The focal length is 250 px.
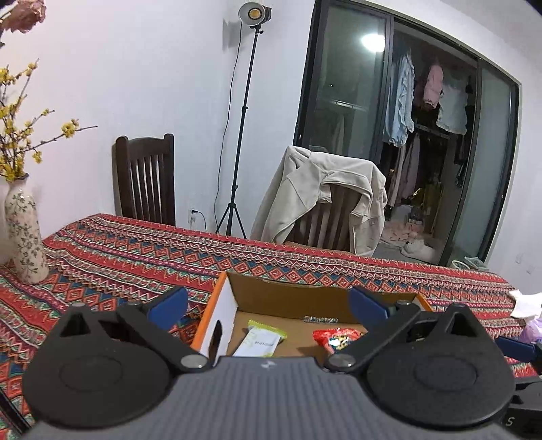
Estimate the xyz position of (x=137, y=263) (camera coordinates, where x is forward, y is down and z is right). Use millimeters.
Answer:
(456, 77, -262)

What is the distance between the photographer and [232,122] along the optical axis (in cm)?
162.6

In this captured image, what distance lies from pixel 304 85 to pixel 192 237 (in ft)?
5.24

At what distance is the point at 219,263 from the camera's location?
0.52 meters

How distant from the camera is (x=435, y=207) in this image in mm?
3314

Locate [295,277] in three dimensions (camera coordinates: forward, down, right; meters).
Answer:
(0.509, 0.107, 0.054)

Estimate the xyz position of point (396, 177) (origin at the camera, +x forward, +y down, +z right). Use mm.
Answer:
(2862, -599, 1606)

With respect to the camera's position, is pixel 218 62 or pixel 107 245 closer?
pixel 107 245

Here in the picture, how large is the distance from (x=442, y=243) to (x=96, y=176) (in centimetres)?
318.9

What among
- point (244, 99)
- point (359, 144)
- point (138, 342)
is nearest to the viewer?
point (138, 342)

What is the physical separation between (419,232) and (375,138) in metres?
2.16

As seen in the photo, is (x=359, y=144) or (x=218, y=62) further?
(x=359, y=144)

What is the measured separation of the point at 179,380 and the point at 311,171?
43.80 inches

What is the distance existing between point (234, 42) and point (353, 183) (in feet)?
4.24

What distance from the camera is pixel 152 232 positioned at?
602mm

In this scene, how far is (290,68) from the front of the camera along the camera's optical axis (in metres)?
1.58

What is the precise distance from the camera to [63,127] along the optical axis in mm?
334

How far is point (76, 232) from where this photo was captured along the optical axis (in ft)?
1.67

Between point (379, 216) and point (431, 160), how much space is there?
2.90 metres

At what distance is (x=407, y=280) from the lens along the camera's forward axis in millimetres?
546

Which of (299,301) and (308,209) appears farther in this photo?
(308,209)

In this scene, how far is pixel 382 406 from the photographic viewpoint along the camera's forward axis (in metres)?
0.04

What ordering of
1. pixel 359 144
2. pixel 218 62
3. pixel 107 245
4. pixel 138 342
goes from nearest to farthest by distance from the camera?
pixel 138 342 → pixel 107 245 → pixel 218 62 → pixel 359 144
